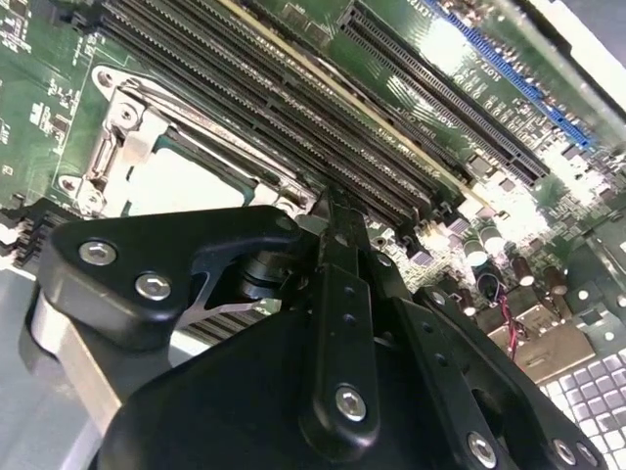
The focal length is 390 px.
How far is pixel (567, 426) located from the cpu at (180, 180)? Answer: 5.7 inches
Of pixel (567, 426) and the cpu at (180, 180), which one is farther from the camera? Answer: The cpu at (180, 180)
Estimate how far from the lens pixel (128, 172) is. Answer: 6.1 inches
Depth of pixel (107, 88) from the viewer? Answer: 5.5 inches
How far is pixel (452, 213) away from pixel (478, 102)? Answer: 1.6 inches
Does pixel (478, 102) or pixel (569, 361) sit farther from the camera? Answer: Pixel (569, 361)
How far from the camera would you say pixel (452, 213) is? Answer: 5.6 inches
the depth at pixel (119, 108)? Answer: 5.5 inches
